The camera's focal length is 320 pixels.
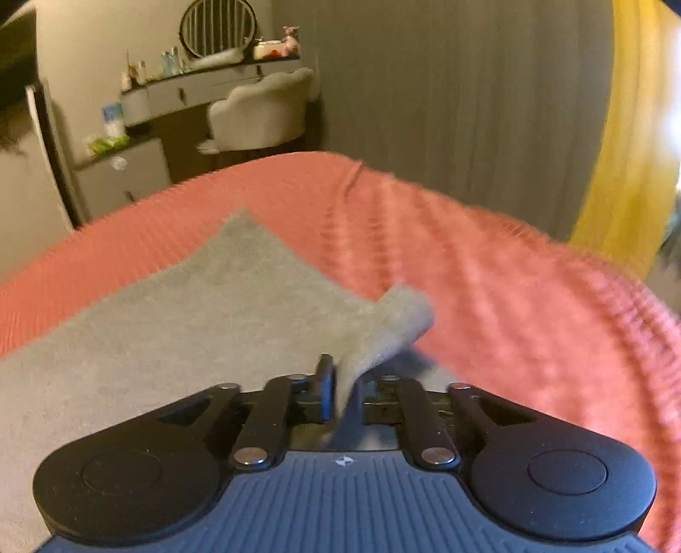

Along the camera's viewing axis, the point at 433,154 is 36.6 inches out.
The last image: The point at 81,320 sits 8.5 inches from the camera.
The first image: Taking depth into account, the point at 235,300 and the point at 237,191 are 8.9 inches apart.
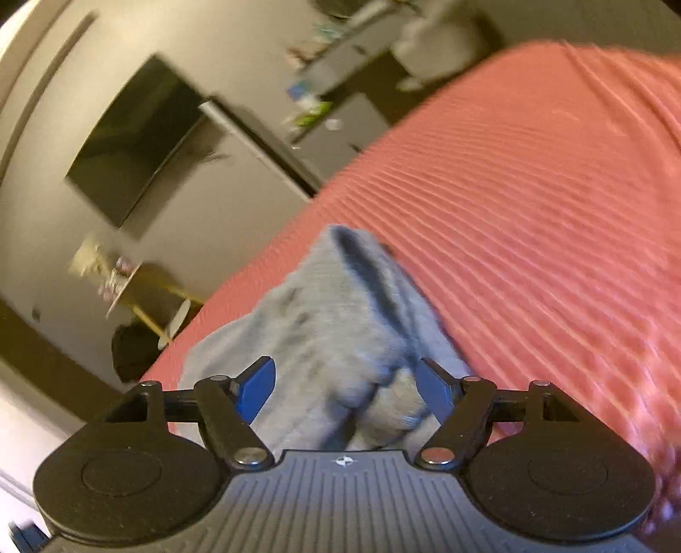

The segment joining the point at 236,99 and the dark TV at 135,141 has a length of 25.0 inches.
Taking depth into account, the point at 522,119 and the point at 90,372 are 131.1 inches apart.
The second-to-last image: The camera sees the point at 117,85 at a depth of 37.8 inches.
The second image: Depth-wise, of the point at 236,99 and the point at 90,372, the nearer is the point at 236,99.
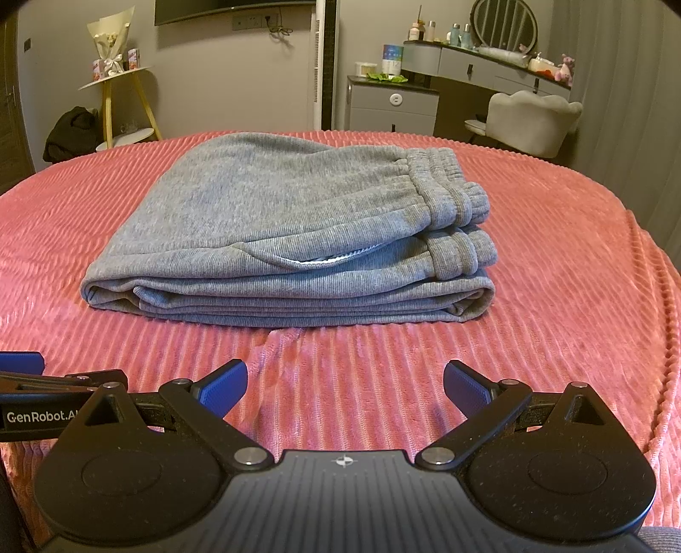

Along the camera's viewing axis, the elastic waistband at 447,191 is 8.4 inches out.
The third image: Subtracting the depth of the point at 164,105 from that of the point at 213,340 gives -50.4 inches.
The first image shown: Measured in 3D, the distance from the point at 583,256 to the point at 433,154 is 30.2 inches.
